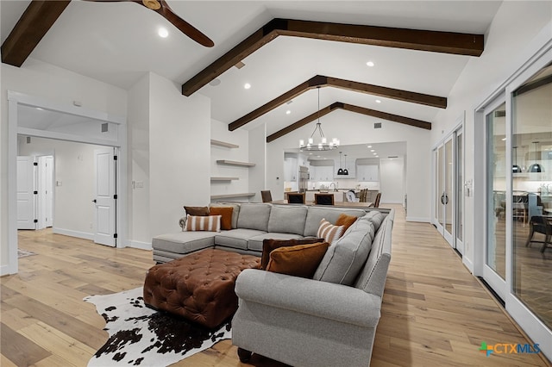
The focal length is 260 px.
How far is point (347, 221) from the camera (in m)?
3.10
